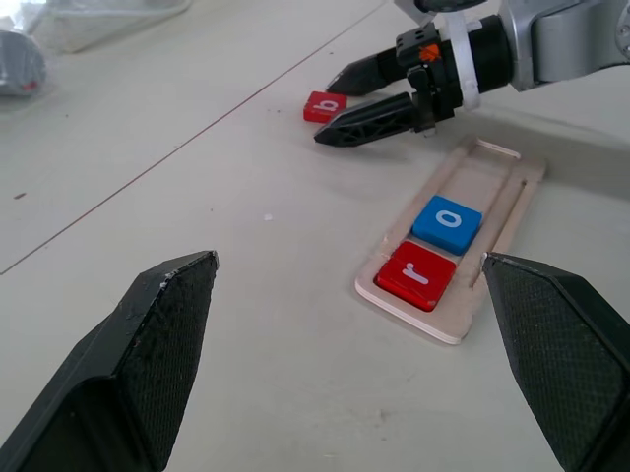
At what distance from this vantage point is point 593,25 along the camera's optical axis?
221mm

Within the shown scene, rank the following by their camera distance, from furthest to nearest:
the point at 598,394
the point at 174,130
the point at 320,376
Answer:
the point at 174,130
the point at 320,376
the point at 598,394

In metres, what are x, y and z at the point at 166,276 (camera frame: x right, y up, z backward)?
(-0.028, -0.007, -0.075)

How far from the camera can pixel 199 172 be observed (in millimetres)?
271

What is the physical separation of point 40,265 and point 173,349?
191 mm

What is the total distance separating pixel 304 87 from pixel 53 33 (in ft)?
0.840

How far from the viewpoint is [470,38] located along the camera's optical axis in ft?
0.804

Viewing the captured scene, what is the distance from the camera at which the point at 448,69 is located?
24.7 cm

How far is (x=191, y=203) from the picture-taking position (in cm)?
25.0

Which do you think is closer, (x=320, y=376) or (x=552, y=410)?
(x=552, y=410)

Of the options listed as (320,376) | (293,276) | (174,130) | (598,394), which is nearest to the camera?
(598,394)

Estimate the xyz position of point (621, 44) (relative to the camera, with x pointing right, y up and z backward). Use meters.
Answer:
(0.180, 0.116, -0.224)

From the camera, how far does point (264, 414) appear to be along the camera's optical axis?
16.2cm

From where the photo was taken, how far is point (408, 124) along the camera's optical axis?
26.3 centimetres

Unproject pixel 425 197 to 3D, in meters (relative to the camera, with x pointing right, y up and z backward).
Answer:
(0.071, 0.028, -0.247)

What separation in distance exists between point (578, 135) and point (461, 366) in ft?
0.760

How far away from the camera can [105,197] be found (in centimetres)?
25.5

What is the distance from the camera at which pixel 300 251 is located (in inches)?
8.76

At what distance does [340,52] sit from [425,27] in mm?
150

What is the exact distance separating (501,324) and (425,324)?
94mm

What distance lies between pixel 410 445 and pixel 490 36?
241 millimetres

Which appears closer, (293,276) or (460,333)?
(460,333)

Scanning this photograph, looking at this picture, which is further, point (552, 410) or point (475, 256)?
point (475, 256)
